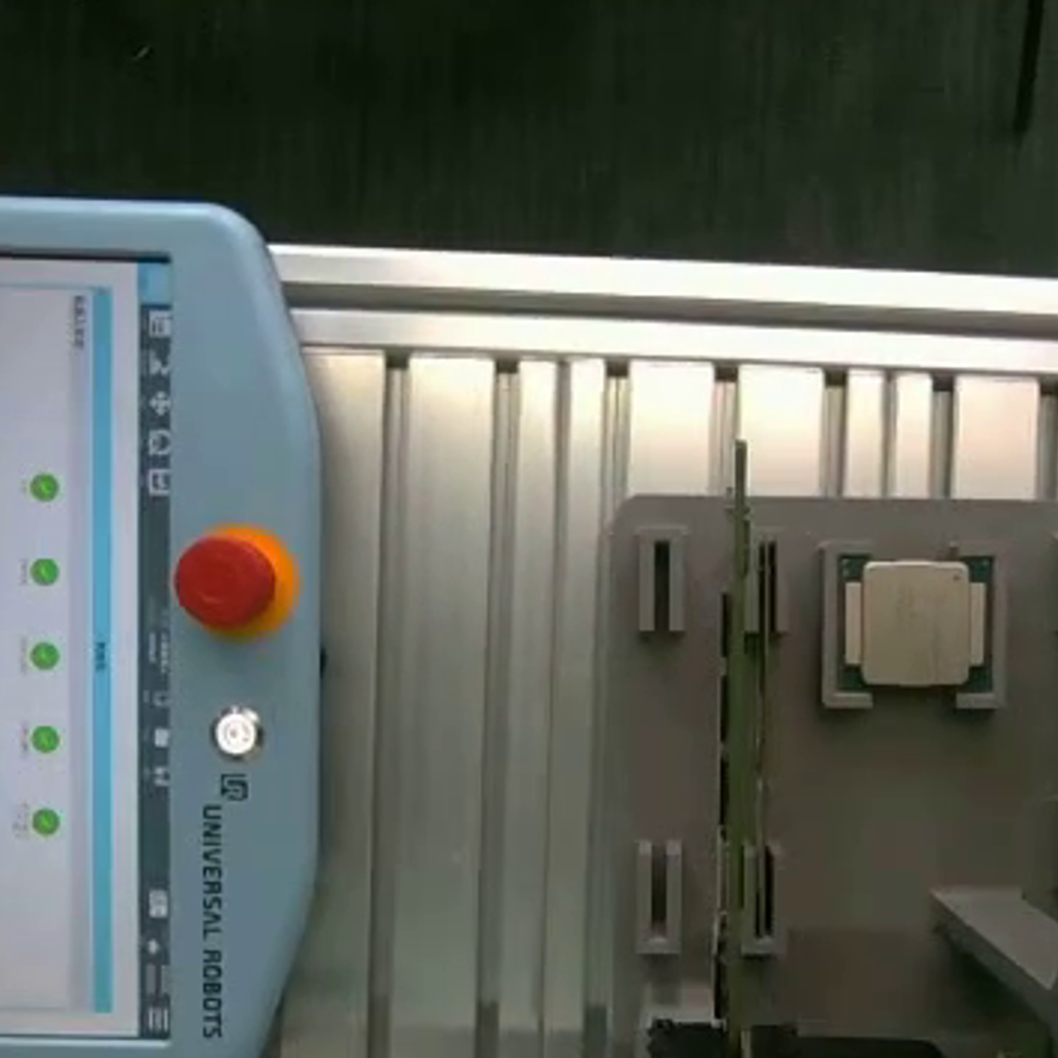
A gripper closing on the red button needs an opening of about 3 cm.
